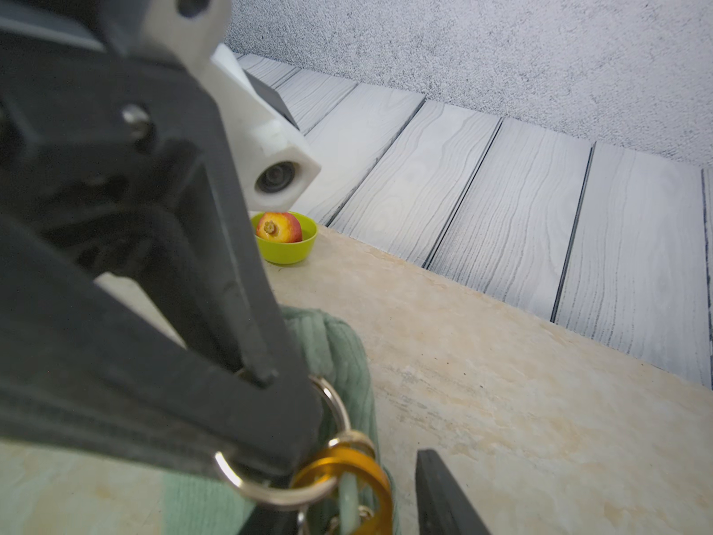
[request] Distance from the spot at pixel column 372, row 293 to the spot at pixel column 597, row 341, in meters? Round it. Digits only.
[reply] 0.35
[request] Distance from the spot at pixel column 411, row 463 to the spot at pixel column 579, row 314, in meters? Round it. Digits only.
[reply] 0.38
[request] Distance from the spot at pixel column 631, row 435 to the spot at pixel column 334, row 50, in meters? Round it. Digits only.
[reply] 0.64
[request] Along the viewing direction, how far away is the spot at pixel column 579, row 314, in meters? Round it. Digits only.
[reply] 0.46
